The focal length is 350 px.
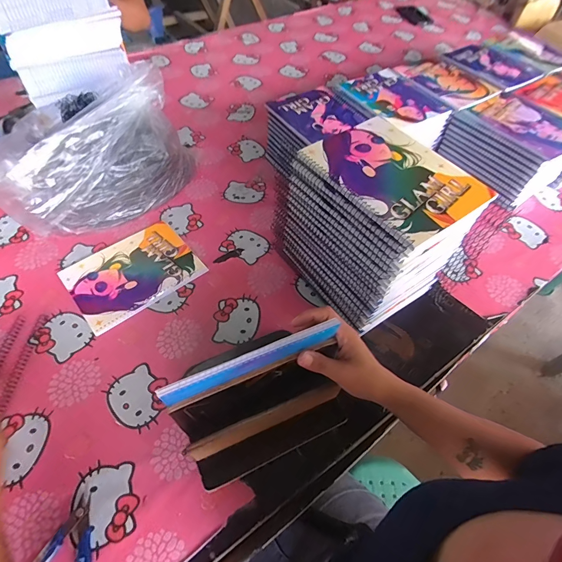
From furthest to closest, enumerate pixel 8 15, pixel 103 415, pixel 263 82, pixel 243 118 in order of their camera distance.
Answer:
pixel 263 82
pixel 243 118
pixel 8 15
pixel 103 415

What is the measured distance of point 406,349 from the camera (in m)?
0.53

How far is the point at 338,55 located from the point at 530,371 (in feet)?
5.03

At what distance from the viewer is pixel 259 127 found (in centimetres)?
85.6

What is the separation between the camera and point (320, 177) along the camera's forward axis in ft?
1.39

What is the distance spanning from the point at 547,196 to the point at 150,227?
33.74 inches

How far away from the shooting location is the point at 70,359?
0.50m

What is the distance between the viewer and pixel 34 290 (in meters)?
0.56

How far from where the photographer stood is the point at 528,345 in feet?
5.65

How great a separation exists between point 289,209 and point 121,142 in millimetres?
313

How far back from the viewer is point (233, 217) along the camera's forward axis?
0.68m

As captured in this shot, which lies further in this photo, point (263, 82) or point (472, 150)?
point (263, 82)

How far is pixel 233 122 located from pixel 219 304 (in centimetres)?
54.7

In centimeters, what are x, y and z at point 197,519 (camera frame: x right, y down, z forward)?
(-9.6, 27.3, 39.6)

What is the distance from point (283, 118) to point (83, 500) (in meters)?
0.67

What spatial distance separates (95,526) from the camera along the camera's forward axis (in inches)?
15.15

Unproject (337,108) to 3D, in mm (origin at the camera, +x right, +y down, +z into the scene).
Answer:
(114, -346, 695)

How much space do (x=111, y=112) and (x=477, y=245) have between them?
0.60 meters

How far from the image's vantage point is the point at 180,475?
41.9 centimetres

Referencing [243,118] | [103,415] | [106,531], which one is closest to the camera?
[106,531]

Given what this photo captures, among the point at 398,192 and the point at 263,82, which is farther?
the point at 263,82

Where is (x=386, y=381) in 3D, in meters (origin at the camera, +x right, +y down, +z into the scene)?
(0.124, 0.118, 0.406)
